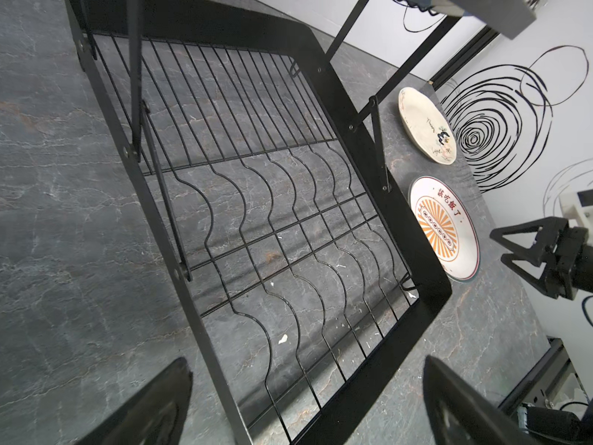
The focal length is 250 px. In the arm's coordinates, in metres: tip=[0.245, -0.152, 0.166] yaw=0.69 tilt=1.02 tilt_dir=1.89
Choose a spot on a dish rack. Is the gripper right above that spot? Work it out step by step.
Dish rack: pixel (292, 241)
Going straight down, the gripper lands at: (213, 362)
Error right in the picture ≈ 0.072 m
Error up in the picture ≈ 0.118 m
Picture right, in the arm's axes = (cos(yaw), sin(yaw)) = (cos(0.69), sin(0.69)) = (0.771, 0.637)
Picture up, in the arm's axes = (-sin(yaw), cos(yaw)) = (-0.637, 0.771)
Move = error right × picture right + error up × picture up = 0.072 × (0.771, 0.637) + 0.118 × (-0.637, 0.771) = (-0.020, 0.137) m
Goal = tip + move = (0.245, -0.152) + (-0.020, 0.137) = (0.225, -0.015) m
Distance to move = √((-0.020)² + 0.137²) = 0.138 m
Lined up (within 0.02 m)? 0.138 ≥ 0.02, so no
